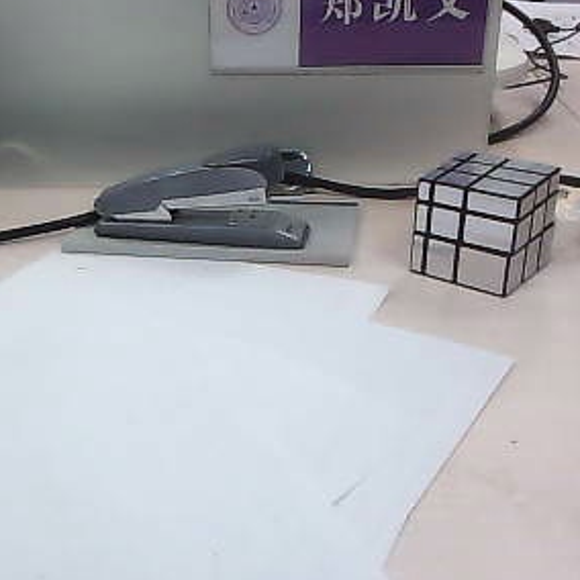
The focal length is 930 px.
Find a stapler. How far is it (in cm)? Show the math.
Pixel: (211, 203)
Edges: (200, 244), (202, 162)
Apparent size = √((202 - 200)² + (244 - 162)²) = 82 px
Real size ≈ 5.0 cm
Depth = focal length × real size / apparent size = 930 × 5.0 / 82 = 56.7 cm
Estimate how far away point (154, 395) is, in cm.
43.0
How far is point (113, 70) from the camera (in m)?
0.646
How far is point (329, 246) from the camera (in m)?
0.560
